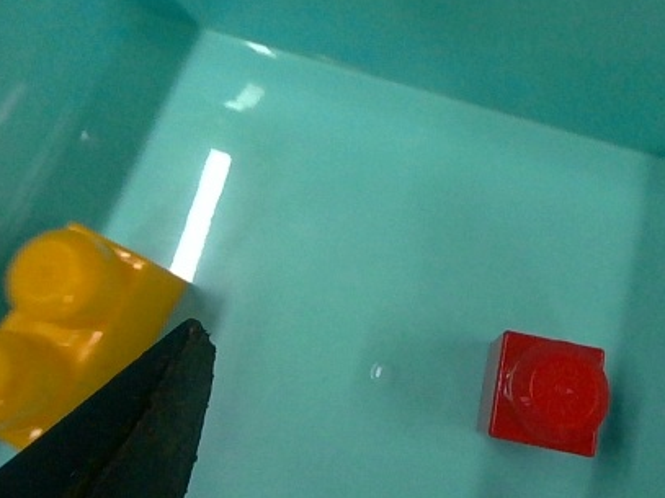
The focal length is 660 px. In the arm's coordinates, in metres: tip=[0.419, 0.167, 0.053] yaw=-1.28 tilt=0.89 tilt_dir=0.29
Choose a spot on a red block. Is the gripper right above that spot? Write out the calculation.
Red block: at (549, 392)
Going straight down, the gripper lands at: (443, 386)
Error right in the picture ≈ 0.027 m
Error up in the picture ≈ -0.005 m
Picture right, in the arm's axes = (cos(yaw), sin(yaw)) = (cos(-1.28), sin(-1.28)) = (0.287, -0.958)
Picture up, in the arm's axes = (-sin(yaw), cos(yaw)) = (0.958, 0.287)
Move = error right × picture right + error up × picture up = 0.027 × (0.287, -0.958) + (-0.005) × (0.958, 0.287) = (0.003, -0.027) m
Goal = tip + move = (0.419, 0.167) + (0.003, -0.027) = (0.422, 0.140) m
Length of the move = √(0.003² + (-0.027)²) = 0.027 m
Lined up (within 0.02 m)? 0.027 ≥ 0.02, so no
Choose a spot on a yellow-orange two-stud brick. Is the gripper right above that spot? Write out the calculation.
Yellow-orange two-stud brick: at (40, 327)
Going straight down, the gripper lands at: (443, 386)
Error right in the picture ≈ -0.118 m
Error up in the picture ≈ 0.011 m
Picture right, in the arm's axes = (cos(yaw), sin(yaw)) = (cos(-1.28), sin(-1.28)) = (0.287, -0.958)
Picture up, in the arm's axes = (-sin(yaw), cos(yaw)) = (0.958, 0.287)
Move = error right × picture right + error up × picture up = -0.118 × (0.287, -0.958) + 0.011 × (0.958, 0.287) = (-0.023, 0.116) m
Goal = tip + move = (0.419, 0.167) + (-0.023, 0.116) = (0.396, 0.283) m
Length of the move = √((-0.023)² + 0.116²) = 0.118 m
Lined up (within 0.02 m)? 0.118 ≥ 0.02, so no
